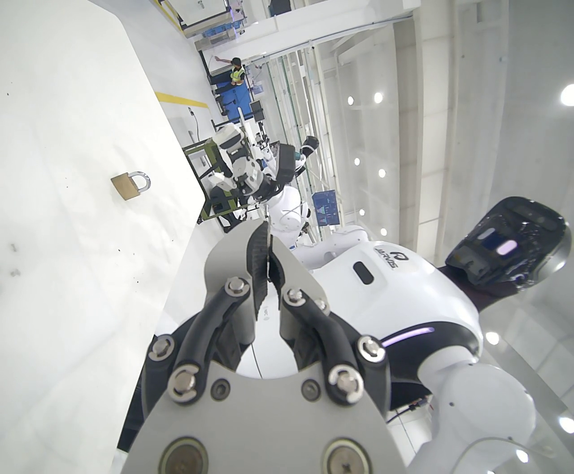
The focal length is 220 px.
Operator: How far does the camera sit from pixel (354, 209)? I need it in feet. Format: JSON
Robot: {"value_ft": 19.9}
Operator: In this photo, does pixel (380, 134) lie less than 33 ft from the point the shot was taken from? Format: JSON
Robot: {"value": true}
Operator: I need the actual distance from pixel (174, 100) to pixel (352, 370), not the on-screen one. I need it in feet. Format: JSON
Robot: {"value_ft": 10.9}
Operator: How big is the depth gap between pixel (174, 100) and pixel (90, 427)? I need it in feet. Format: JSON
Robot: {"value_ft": 7.8}
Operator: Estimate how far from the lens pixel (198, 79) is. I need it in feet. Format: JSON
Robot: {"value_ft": 13.6}
